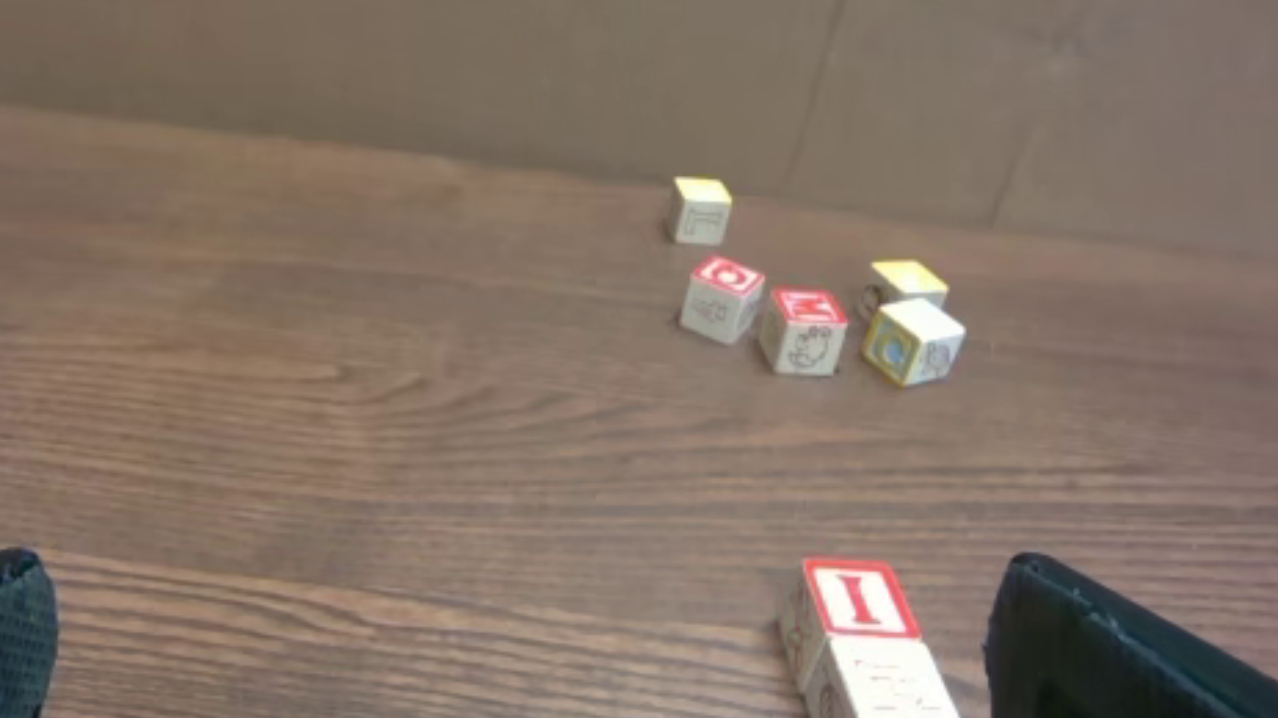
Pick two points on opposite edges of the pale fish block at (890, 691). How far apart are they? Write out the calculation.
Actual span ≈ 3.9 cm
Opposite edges: (810, 714), (940, 677)
Span in the image = √((940 − 810)² + (714 − 677)²) = 135 px
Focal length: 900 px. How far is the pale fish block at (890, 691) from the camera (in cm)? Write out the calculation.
Distance = focal length × actual span / span in the image = 900 × 3.9 / 135 = 26.0 cm
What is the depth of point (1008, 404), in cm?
43.2
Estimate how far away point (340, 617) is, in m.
0.288
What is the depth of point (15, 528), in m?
0.303
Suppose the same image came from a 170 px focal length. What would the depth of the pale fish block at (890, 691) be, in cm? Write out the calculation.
Distance = focal length × actual span / span in the image = 170 × 3.9 / 135 = 4.9 cm
